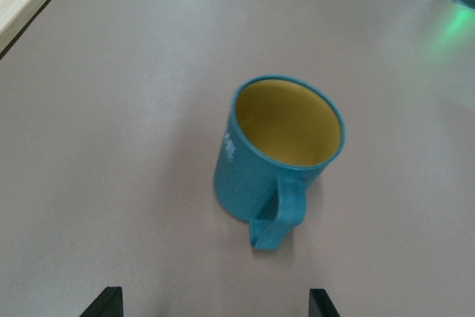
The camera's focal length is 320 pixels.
(1) What's the remaining forward stroke to the handle at pixel <268, 232>? Use a full sentence.
Solution: The axial distance from the jaws to the handle at pixel <268, 232> is 5.3 centimetres.
(2) What's the remaining forward stroke to the cup at pixel <284, 134>? Use a full sentence.
Solution: The axial distance from the jaws to the cup at pixel <284, 134> is 10.3 centimetres.
(3) left or right to line up w/ the cup at pixel <284, 134>? Use a full sentence.
Solution: Measured against the claw, the cup at pixel <284, 134> lies right.
(4) In the wrist view, how should the gripper be shifted to sit in line with the handle at pixel <268, 232>? Use a full sentence.
Solution: The sideways and vertical offset from the gripper's axis to the handle at pixel <268, 232> is 3.1 centimetres to the right and 1.8 centimetres up.
(5) How big a vertical shift, in the gripper's frame, aims the gripper at the cup at pixel <284, 134>? Use a full sentence.
Solution: From the hand camera's perspective, the cup at pixel <284, 134> is offset from the gripper centerline by 8.6 centimetres up.
